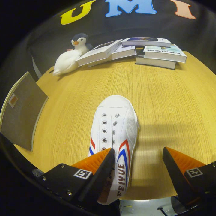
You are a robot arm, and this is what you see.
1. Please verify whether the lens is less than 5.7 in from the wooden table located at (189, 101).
no
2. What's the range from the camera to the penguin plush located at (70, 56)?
15.9 in
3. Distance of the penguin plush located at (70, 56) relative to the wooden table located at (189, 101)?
21.0 in
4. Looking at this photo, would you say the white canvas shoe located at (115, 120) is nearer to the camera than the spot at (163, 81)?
yes
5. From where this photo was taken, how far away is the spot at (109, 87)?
11.7 in
